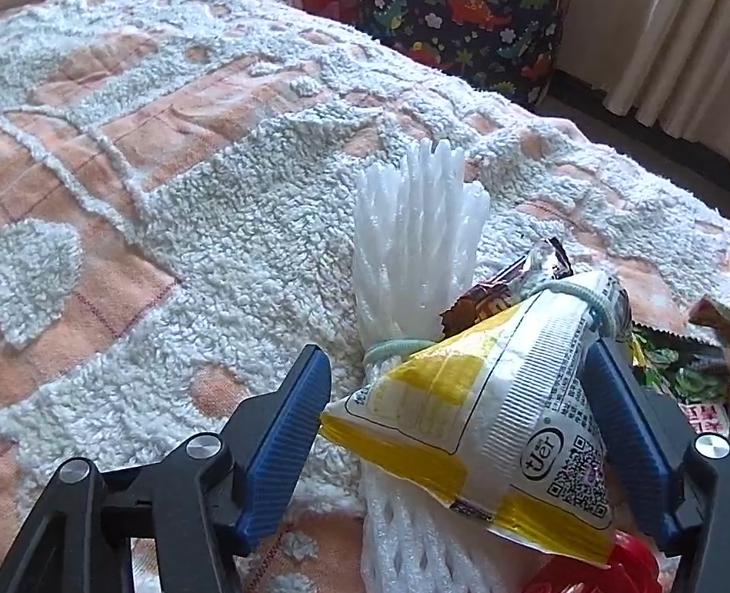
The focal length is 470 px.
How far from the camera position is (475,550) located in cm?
10.3

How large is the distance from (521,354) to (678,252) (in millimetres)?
153

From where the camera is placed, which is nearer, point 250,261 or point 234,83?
point 250,261

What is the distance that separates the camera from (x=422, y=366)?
107mm

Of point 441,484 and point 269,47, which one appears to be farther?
point 269,47

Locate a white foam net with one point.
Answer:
[415,243]

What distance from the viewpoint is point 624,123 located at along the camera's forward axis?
115.4 centimetres

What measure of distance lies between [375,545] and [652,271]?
17.3 centimetres

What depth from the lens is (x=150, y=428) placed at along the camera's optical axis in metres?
0.119

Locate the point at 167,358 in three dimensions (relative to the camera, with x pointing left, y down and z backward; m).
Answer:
(0.060, 0.019, -0.134)

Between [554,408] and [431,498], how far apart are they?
39 millimetres

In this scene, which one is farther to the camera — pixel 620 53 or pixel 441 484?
pixel 620 53

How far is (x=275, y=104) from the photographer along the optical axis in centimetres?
20.0

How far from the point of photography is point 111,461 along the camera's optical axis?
0.360ft

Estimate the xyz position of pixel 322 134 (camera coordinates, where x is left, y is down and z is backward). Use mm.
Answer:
(20, -69, -197)

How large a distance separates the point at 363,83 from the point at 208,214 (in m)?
0.111

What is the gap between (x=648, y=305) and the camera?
176 mm

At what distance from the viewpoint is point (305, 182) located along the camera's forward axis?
183 mm
